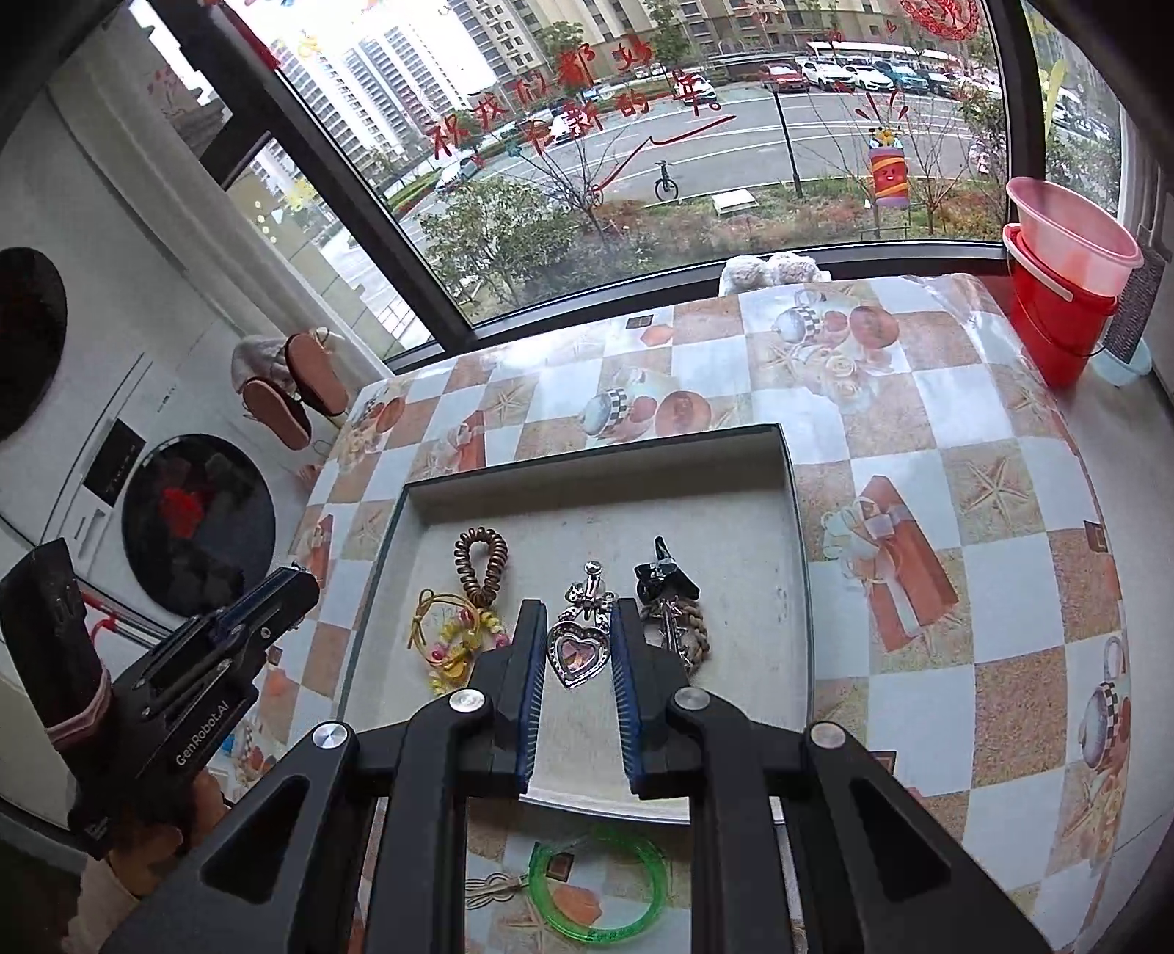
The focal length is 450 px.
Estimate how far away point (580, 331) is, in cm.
42.6
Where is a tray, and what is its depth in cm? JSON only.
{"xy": [719, 492], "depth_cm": 26.9}
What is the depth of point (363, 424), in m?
0.518
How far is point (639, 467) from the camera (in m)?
0.286
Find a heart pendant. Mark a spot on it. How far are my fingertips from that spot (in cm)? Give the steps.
Where the fingertips would meet: at (578, 625), depth ~ 12.9 cm
Heart pendant: at (577, 650), depth ~ 12.5 cm
Forward = object depth - fingertip depth = 12.5 - 12.9 = -0.4 cm
Right of the fingertips ~ 0.0 cm
Down from the fingertips ~ 0.6 cm
Total distance = sqrt(forward**2 + right**2 + down**2) = sqrt((-0.4)**2 + 0.0**2 + 0.6**2) = 0.7 cm
